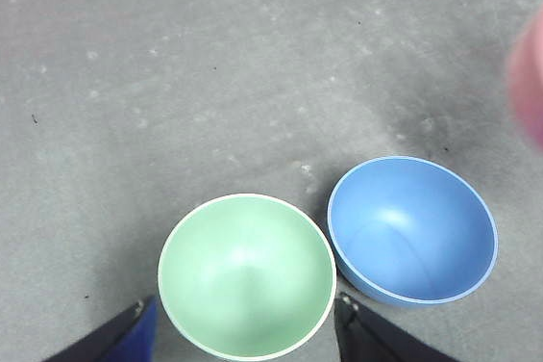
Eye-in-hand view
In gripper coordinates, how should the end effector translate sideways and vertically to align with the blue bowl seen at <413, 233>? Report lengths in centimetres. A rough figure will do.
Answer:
18 centimetres right, 10 centimetres down.
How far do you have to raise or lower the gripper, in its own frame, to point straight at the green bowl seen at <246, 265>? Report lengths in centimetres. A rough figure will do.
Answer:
13 centimetres down.
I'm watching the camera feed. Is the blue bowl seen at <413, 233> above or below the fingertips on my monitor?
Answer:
Above.
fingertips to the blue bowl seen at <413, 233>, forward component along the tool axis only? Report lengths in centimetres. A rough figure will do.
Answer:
31 centimetres.
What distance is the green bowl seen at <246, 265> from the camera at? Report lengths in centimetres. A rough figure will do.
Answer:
44 centimetres.
